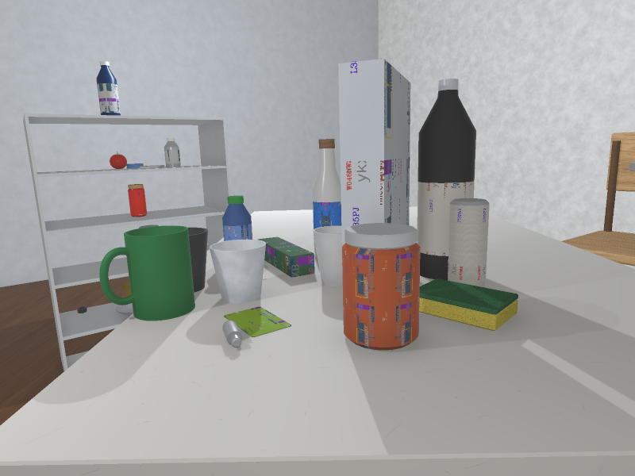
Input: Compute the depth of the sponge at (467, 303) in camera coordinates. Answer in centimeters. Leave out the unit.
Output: 50.7
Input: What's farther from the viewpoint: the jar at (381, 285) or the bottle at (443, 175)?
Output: bottle
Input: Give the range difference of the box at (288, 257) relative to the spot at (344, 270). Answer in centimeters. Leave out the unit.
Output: 26.8
